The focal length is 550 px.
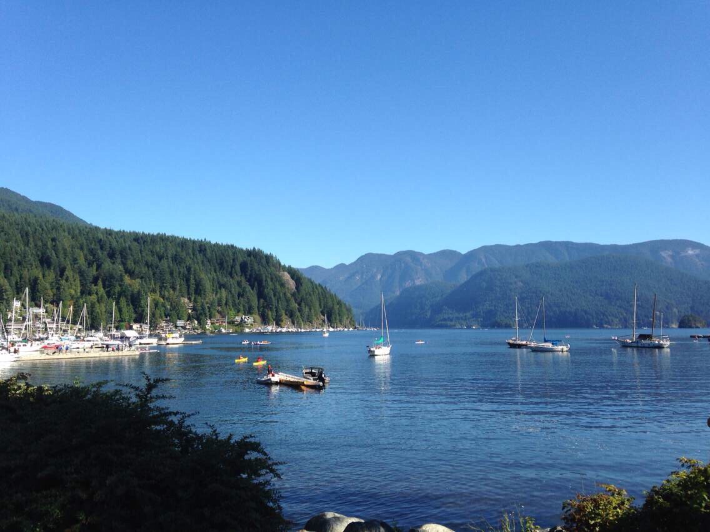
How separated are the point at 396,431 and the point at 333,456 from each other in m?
7.80

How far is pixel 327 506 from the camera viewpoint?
22.4 meters

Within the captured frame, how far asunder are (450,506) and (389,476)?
473 cm

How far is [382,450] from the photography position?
31.7m

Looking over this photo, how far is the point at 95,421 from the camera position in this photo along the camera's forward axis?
1399cm

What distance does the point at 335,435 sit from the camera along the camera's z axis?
119ft

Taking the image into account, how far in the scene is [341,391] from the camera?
61.0 metres

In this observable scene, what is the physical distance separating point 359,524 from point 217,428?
76.8ft

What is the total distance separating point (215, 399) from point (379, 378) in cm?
2707

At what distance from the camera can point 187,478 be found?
40.5ft

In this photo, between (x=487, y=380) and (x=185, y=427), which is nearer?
(x=185, y=427)

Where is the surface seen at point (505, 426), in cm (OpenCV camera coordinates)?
(1069, 1135, 3878)

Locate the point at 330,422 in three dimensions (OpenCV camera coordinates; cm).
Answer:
(-182, 1182, 4134)

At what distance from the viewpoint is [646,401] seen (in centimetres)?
5100

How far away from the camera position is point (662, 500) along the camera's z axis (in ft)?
40.1

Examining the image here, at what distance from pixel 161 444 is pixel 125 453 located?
96 cm

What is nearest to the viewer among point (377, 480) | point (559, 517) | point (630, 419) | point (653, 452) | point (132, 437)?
point (132, 437)

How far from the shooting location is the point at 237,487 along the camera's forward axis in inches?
499

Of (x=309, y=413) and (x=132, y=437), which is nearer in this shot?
(x=132, y=437)

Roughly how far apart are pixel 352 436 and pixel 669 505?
85.2ft

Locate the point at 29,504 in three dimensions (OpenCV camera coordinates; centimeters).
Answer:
(-699, 513, 1177)

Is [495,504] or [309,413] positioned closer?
[495,504]

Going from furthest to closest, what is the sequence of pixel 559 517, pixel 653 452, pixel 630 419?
pixel 630 419 → pixel 653 452 → pixel 559 517
